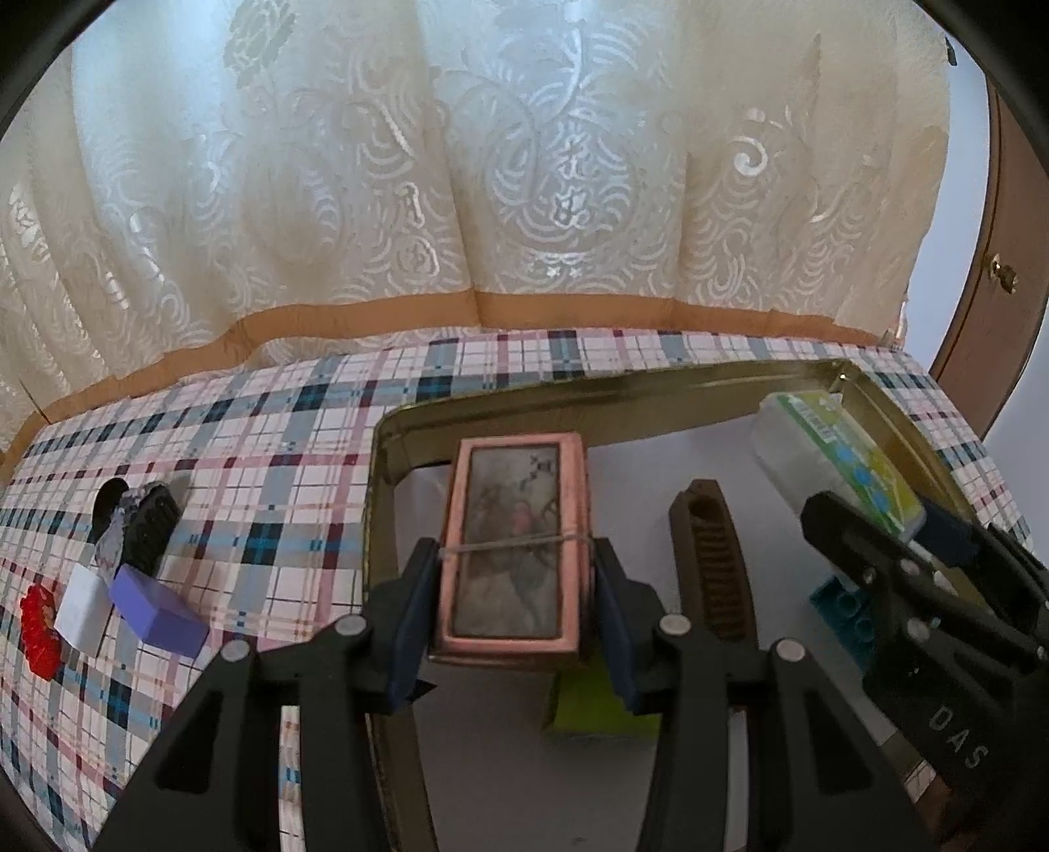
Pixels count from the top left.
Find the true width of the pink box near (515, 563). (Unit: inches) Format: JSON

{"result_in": 1.6}

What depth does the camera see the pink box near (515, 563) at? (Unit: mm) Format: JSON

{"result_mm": 103}

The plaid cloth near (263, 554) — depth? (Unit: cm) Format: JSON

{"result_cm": 16.5}

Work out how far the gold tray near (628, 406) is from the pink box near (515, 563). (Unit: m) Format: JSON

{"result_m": 0.111}

